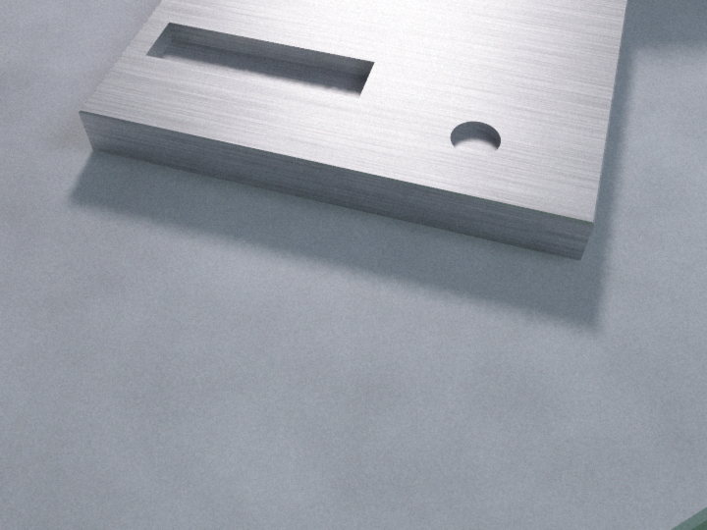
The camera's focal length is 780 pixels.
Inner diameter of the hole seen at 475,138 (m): 0.014
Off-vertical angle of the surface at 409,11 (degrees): 90
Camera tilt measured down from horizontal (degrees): 53
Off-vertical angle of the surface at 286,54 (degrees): 0
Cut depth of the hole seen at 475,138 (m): 0.003
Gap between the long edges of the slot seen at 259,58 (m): 0.017
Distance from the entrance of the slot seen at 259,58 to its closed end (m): 0.006
